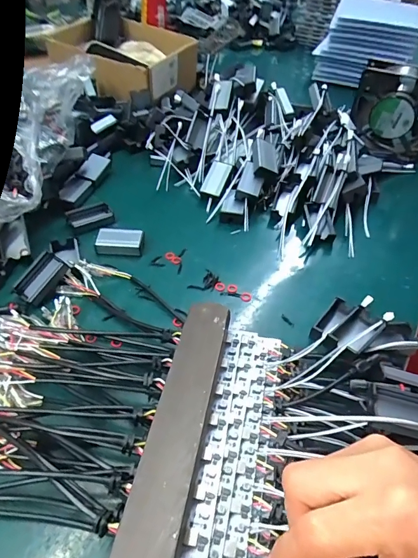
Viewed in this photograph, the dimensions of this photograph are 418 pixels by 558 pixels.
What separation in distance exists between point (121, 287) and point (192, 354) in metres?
0.142

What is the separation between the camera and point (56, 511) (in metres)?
0.247

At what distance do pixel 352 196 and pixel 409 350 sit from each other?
21.1cm

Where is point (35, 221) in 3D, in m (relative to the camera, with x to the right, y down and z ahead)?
(-0.194, -0.064, 0.437)

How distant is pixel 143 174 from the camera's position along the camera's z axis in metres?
0.553

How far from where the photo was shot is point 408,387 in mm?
295

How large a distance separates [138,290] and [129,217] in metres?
0.119

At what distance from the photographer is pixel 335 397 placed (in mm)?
312

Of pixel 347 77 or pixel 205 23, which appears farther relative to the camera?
pixel 205 23

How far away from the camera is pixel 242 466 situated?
261 millimetres

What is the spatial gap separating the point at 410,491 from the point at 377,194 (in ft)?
1.402

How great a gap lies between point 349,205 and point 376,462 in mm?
363

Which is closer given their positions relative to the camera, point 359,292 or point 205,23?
point 359,292

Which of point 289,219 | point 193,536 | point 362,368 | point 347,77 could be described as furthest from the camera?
point 347,77

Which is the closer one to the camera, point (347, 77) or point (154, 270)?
point (154, 270)

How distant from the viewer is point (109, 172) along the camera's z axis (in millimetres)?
537

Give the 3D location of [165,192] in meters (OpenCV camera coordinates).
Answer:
(-0.056, -0.112, 0.507)

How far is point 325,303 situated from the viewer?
0.393m

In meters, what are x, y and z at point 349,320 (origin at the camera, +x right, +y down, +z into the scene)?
(0.129, 0.038, 0.356)

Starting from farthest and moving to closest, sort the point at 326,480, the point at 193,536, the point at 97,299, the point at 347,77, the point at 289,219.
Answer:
the point at 347,77, the point at 289,219, the point at 97,299, the point at 193,536, the point at 326,480

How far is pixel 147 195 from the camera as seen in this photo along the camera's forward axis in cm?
50.7

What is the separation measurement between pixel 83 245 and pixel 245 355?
23.2 centimetres

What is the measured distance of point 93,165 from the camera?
518 mm
